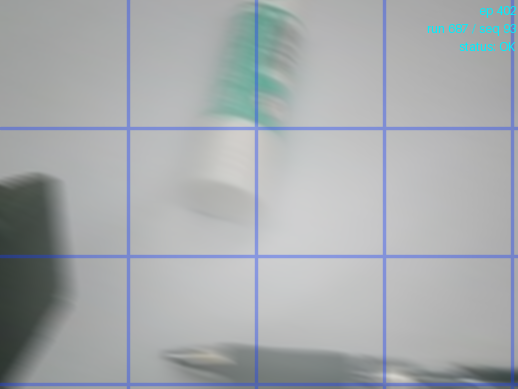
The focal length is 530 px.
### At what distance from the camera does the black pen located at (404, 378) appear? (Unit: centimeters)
15.7 cm

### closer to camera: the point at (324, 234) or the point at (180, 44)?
the point at (324, 234)

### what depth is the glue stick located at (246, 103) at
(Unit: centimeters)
17.9 cm

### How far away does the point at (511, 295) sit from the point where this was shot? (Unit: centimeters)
18.4 cm

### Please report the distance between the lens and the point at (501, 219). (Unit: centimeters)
19.9 cm

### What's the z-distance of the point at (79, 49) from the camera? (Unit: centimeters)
21.2 cm

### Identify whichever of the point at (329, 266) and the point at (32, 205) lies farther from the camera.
the point at (329, 266)

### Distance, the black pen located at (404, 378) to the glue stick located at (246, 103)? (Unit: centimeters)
10.1 cm

